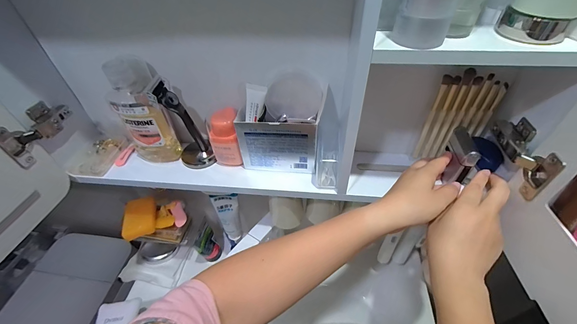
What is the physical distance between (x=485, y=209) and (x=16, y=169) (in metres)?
0.611

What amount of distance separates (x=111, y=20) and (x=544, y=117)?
0.662 meters

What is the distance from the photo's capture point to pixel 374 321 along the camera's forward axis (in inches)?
23.41

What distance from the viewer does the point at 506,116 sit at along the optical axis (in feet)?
1.171

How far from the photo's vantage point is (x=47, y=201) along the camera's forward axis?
411 millimetres

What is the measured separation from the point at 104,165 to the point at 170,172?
0.112m

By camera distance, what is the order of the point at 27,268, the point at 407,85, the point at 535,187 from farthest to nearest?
1. the point at 27,268
2. the point at 407,85
3. the point at 535,187

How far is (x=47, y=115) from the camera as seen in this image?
0.393 meters

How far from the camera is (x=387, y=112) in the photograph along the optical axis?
0.410 m

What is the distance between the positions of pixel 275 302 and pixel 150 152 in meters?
0.352

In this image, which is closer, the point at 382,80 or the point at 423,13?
the point at 423,13

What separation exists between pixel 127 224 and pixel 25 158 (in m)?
0.210

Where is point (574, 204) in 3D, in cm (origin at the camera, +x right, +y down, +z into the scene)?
(27.7, 4.1, 25.5)

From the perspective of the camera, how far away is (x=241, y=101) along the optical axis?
396mm

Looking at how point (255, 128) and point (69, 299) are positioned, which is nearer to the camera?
point (255, 128)

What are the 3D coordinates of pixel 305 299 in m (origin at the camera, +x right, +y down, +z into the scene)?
(0.045, 0.365, 0.700)

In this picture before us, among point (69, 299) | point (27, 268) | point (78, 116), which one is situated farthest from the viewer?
point (27, 268)

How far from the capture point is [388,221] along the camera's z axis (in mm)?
299

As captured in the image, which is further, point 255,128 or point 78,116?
point 78,116

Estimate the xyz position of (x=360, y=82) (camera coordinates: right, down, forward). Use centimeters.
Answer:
(7.4, -8.2, 27.0)

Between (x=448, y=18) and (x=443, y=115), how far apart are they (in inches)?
6.94

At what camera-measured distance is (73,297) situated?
105.2cm

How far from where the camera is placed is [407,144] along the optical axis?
440 mm
